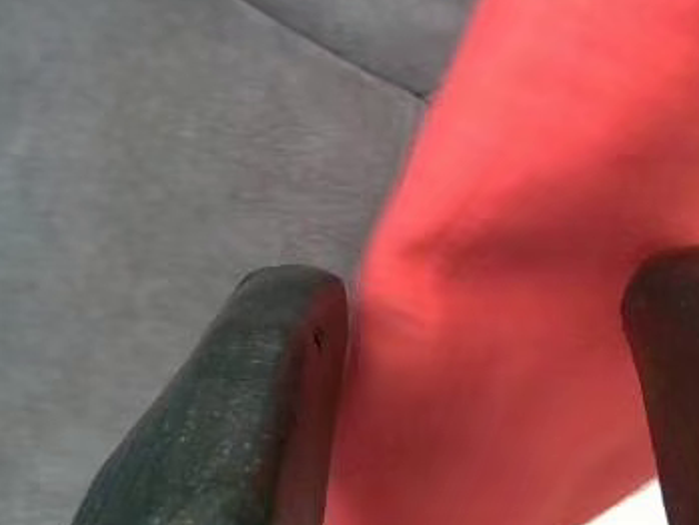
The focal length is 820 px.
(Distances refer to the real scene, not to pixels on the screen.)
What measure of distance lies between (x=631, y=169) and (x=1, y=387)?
30.1 centimetres

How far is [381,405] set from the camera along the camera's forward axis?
0.099 metres

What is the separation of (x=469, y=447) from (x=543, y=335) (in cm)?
1.8

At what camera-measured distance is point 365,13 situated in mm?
351

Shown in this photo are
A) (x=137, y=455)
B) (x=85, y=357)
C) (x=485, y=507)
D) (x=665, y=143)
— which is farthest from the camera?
(x=85, y=357)

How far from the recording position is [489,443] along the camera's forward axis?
10.4cm

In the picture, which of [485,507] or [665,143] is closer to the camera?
[665,143]

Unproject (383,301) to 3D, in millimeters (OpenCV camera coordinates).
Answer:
(4, 4, 95)

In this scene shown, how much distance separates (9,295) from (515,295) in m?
0.289

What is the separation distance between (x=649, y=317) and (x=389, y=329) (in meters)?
0.029

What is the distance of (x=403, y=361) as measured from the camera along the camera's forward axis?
0.317 ft

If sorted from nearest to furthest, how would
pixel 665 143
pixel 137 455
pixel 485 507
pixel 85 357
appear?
pixel 137 455 < pixel 665 143 < pixel 485 507 < pixel 85 357

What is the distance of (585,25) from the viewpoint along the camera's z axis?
0.082 meters

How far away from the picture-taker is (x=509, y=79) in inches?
3.39

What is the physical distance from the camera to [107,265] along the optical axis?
335 millimetres

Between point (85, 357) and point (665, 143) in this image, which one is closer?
point (665, 143)

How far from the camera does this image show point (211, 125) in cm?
34.3

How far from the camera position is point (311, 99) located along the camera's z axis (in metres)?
0.345

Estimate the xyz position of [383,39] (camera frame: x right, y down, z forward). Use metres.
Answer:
(0.015, -0.096, 0.351)

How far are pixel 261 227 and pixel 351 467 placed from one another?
0.783ft

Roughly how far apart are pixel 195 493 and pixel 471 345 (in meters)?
0.045

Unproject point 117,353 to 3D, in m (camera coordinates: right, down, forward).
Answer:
(-0.089, 0.035, 0.329)

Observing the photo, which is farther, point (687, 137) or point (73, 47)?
point (73, 47)
